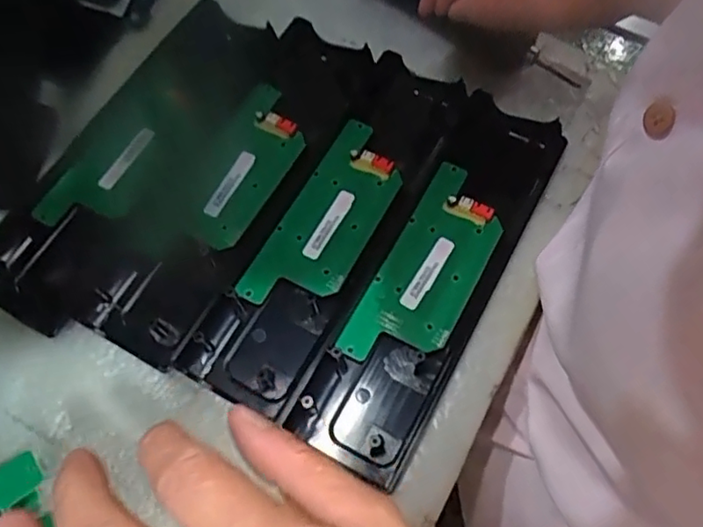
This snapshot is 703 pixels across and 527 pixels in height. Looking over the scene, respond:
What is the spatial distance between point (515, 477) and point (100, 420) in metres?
0.255

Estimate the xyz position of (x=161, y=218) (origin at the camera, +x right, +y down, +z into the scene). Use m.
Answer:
(-0.117, -0.028, 0.375)

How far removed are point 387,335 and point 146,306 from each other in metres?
0.141

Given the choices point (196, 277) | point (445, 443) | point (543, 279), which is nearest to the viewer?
point (543, 279)

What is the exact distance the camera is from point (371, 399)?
0.330 m

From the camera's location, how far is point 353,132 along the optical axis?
396mm

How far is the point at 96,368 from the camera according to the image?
1.158 ft

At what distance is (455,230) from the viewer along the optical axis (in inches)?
14.34

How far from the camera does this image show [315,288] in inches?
13.91

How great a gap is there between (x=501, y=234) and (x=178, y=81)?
226mm

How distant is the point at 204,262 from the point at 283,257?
0.047m

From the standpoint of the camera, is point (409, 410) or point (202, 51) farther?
point (202, 51)

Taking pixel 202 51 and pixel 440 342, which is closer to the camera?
pixel 440 342

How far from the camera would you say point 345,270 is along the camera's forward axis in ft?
1.170

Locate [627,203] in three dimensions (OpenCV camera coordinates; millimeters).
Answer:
(97, -21, 210)

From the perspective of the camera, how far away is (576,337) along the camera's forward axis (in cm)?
22.6

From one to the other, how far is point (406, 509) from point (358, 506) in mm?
152

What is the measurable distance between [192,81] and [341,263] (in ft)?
0.510

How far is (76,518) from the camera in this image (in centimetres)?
15.3

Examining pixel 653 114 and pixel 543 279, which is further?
pixel 543 279

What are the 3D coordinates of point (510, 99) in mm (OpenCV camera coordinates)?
(111, -114, 418)

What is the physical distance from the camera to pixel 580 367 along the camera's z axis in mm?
219

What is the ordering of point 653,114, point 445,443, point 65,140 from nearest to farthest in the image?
point 653,114 → point 445,443 → point 65,140
